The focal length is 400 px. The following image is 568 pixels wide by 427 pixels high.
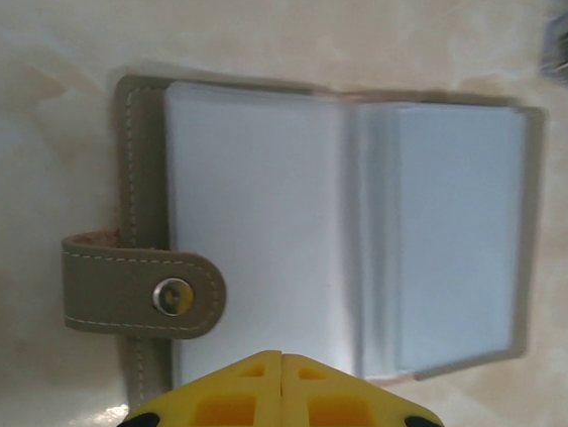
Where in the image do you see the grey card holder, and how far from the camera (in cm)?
(336, 236), 13.4 cm

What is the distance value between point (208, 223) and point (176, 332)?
0.035 meters

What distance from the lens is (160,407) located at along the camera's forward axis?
6.5 centimetres

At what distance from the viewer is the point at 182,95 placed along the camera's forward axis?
0.117m

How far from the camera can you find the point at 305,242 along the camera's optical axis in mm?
128

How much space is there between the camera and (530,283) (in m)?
0.174

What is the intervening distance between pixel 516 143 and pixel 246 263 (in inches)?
4.89

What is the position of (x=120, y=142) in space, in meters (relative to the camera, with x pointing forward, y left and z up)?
(0.111, 0.046, 0.020)

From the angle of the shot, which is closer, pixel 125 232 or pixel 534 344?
pixel 125 232

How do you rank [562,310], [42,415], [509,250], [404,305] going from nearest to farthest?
[42,415] < [404,305] < [509,250] < [562,310]

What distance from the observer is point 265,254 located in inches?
4.81

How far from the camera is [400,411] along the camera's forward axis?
0.211 ft

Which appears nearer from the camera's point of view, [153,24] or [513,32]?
[153,24]

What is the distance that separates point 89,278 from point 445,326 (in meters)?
0.120

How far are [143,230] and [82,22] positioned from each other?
2.29 inches

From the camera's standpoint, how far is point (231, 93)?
0.123 m

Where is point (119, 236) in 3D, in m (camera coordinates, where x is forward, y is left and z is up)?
(0.110, 0.046, -0.006)

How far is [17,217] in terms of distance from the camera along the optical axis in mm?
102
